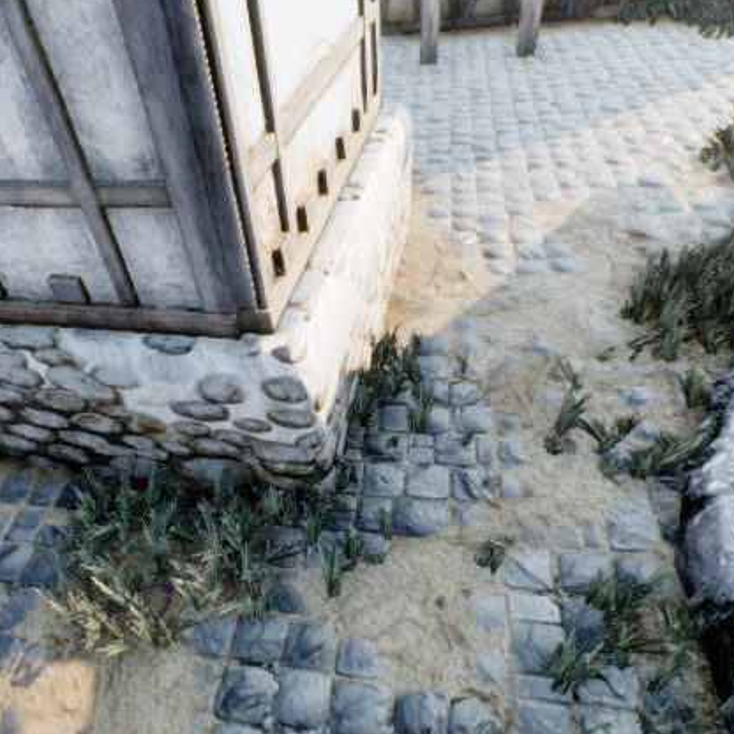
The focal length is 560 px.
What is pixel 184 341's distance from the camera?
2.60 meters

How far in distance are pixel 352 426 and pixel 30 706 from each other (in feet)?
7.26

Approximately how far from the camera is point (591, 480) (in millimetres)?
3150

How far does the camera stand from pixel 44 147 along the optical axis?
86.6 inches

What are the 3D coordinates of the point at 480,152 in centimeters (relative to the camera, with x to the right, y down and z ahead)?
(118, -226, 667)

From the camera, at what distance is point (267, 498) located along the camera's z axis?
282cm

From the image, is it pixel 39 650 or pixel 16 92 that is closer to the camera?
pixel 16 92

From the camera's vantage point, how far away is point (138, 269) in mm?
2495

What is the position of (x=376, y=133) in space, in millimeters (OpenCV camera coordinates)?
(36, -1678, 4456)

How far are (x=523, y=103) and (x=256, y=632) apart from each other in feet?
23.9

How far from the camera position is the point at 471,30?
10648mm

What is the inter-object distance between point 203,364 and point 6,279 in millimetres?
1104

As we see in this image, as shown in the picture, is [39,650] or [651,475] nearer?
[39,650]

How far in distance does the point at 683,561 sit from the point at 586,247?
297 cm

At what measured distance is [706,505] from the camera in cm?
279

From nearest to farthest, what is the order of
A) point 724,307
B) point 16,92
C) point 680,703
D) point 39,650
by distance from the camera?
point 16,92 → point 680,703 → point 39,650 → point 724,307

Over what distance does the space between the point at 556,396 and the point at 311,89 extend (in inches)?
88.1

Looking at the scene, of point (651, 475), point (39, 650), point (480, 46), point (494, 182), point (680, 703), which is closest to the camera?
point (680, 703)

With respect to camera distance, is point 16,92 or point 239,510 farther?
point 239,510

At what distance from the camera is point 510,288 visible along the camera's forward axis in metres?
4.62

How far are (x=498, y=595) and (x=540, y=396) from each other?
144 cm

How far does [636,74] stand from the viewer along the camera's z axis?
26.9 ft

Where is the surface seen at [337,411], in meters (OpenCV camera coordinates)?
(-0.17, 0.26, 3.04)
